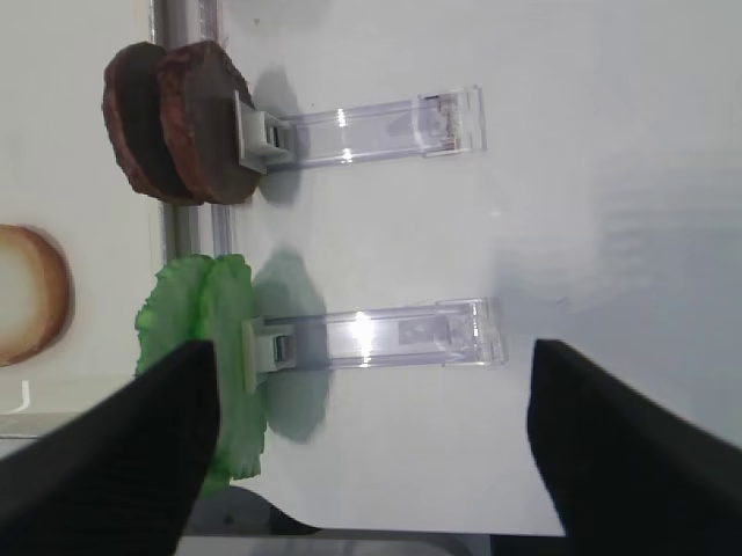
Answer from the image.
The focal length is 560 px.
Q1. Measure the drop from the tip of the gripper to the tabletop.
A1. 8.6 inches.

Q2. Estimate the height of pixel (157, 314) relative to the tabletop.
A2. 4.6 inches.

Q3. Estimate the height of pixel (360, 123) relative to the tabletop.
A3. 0.0 inches.

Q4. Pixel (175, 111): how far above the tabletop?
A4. 3.7 inches.

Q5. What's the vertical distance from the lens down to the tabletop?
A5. 13.3 inches.

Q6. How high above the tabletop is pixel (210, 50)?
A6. 2.6 inches.

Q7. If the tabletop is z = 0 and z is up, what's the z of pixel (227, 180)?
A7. 2.2 inches.

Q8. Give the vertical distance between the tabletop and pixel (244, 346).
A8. 2.2 inches.

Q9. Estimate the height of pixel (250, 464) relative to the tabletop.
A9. 2.3 inches.

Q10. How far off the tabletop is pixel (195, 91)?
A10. 3.3 inches.

